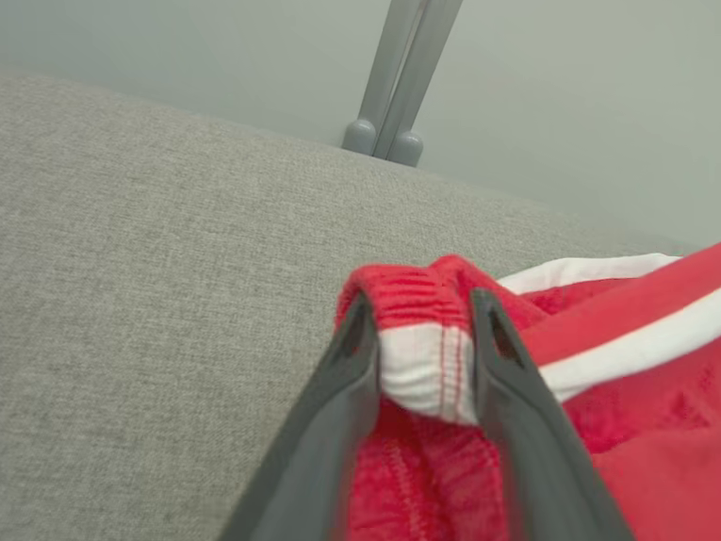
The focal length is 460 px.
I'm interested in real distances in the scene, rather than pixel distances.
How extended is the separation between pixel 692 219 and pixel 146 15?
83.6cm

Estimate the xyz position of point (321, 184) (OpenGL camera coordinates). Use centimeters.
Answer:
(-2.0, 4.7, -25.3)

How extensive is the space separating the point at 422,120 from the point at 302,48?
0.170 meters

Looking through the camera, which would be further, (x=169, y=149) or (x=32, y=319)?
(x=169, y=149)

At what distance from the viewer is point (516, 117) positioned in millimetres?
594

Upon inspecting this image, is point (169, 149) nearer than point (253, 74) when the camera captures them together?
Yes

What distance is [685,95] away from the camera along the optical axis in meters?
0.567

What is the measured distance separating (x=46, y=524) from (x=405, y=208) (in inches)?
7.82

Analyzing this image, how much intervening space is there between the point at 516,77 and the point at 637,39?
151 millimetres

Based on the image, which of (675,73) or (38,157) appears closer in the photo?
(38,157)

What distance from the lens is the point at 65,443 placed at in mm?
130

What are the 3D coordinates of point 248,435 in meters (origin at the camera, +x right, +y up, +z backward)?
(-0.034, -0.051, -0.143)

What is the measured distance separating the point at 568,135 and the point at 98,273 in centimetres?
61.2

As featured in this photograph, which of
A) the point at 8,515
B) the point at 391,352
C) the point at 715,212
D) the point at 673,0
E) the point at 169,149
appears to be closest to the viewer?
the point at 391,352

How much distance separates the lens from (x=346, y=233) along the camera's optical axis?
22.5cm

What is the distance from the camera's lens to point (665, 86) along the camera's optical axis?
560 mm

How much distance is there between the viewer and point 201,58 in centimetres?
54.3

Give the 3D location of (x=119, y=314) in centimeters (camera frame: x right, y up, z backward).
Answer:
(-8.0, -1.5, -16.2)

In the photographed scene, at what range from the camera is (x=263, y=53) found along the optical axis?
0.538 meters

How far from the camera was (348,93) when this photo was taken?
1.884 ft

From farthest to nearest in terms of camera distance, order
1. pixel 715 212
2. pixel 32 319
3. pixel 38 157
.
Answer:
pixel 715 212
pixel 38 157
pixel 32 319

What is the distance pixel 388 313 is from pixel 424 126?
55.7 centimetres

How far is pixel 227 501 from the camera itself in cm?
13.0
